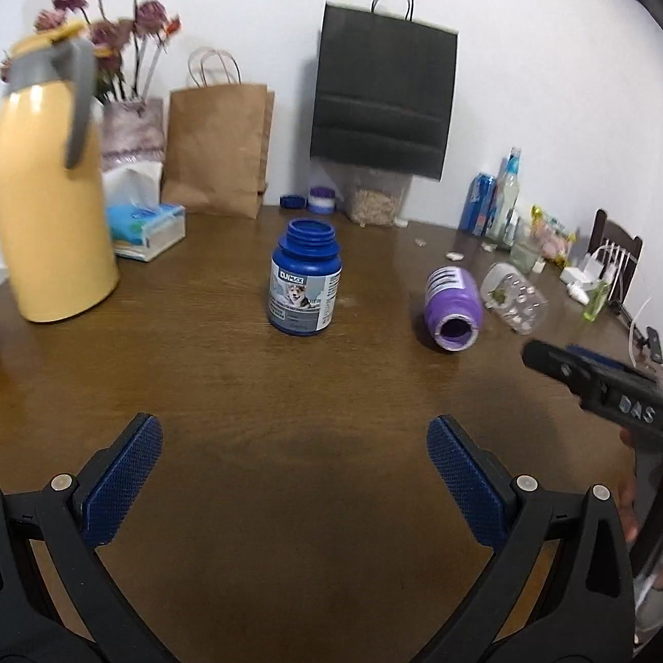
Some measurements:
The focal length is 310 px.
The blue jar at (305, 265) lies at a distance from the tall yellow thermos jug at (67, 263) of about 0.24 meters.
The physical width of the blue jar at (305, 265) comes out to 0.06 meters.
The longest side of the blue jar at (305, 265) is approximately 0.11 meters.
